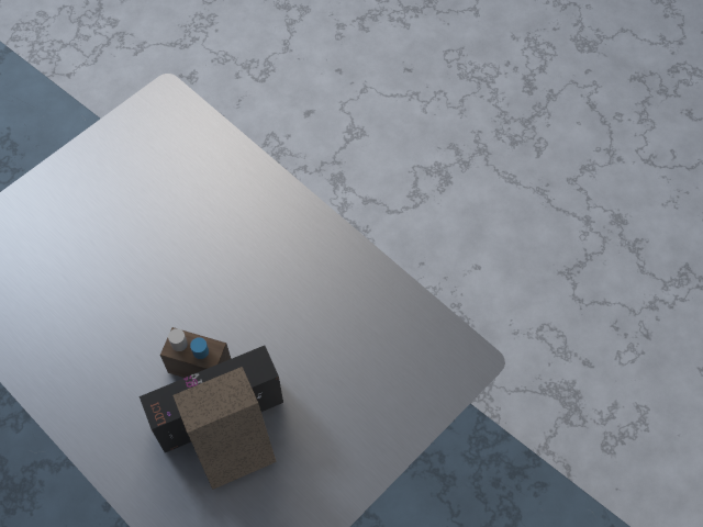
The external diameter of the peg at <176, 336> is 0.017 m.
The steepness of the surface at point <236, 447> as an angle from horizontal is 79°.
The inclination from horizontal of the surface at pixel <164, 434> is 90°.
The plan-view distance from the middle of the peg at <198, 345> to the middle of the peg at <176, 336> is 0.025 m.
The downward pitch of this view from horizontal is 62°.
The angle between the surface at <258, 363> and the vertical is 90°.
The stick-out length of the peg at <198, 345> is 0.018 m.
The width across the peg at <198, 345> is 0.017 m.
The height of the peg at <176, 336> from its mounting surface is 0.022 m.
